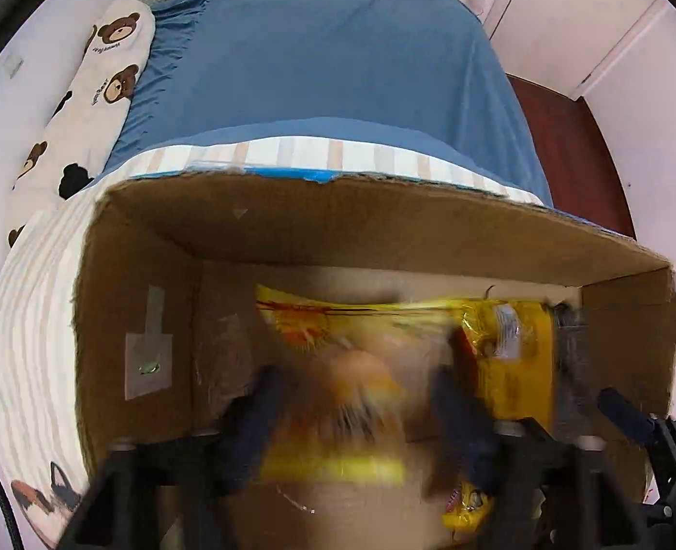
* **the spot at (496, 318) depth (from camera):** 0.163 meters
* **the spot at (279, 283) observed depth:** 0.175 meters
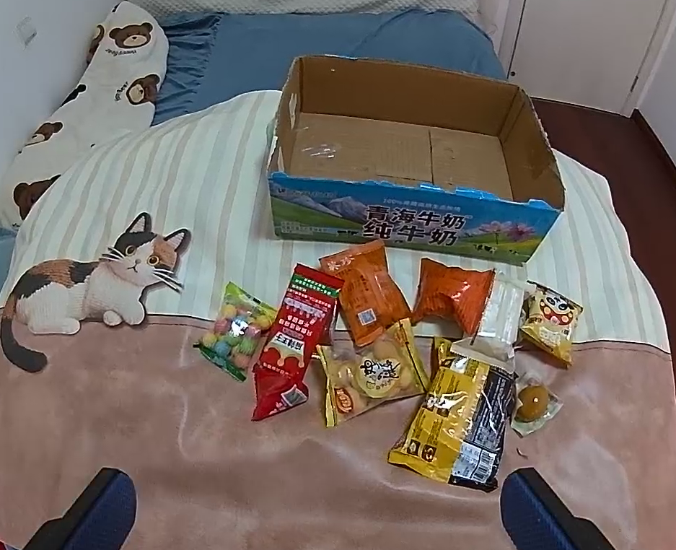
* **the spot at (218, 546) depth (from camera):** 0.353 meters
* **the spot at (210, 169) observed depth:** 0.554 meters
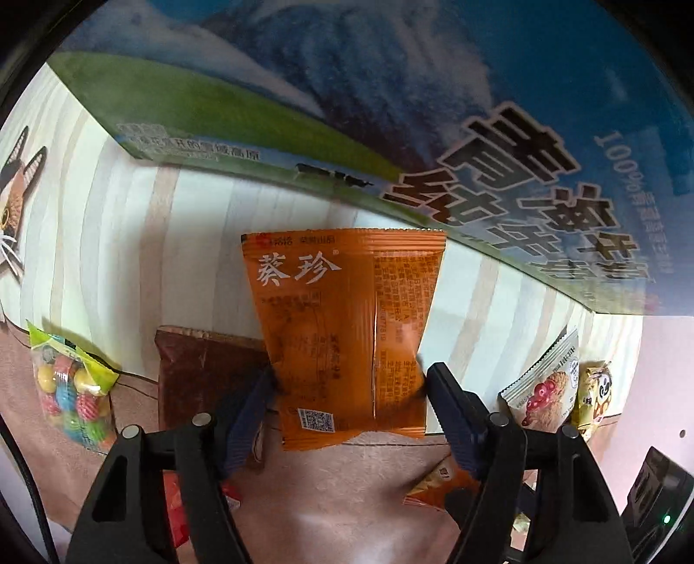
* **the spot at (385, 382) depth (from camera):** 0.097 meters
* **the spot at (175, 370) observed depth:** 0.092 meters
